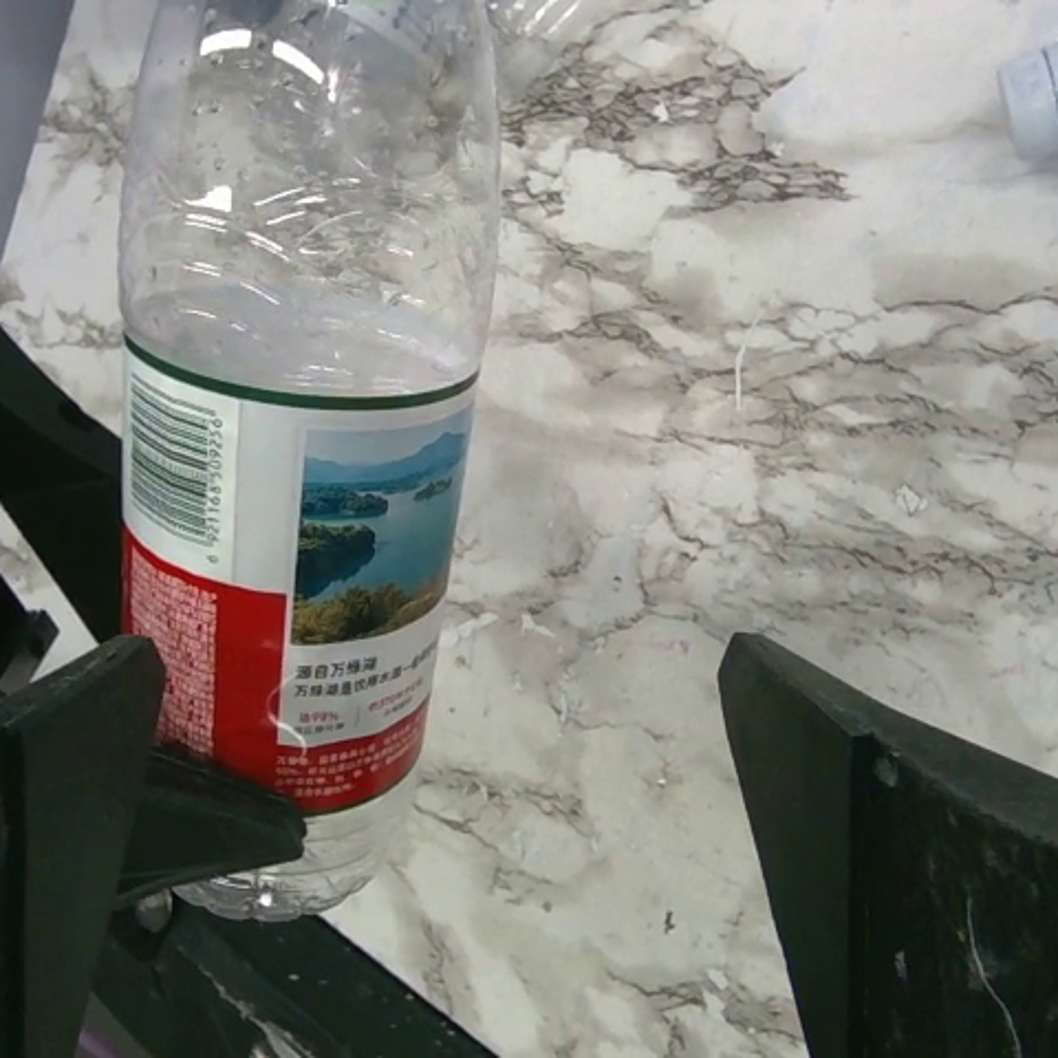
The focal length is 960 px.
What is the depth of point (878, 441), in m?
0.345
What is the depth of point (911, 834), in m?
0.088
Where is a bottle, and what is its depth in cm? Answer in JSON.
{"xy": [311, 137], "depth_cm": 14.5}
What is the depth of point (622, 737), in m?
0.387
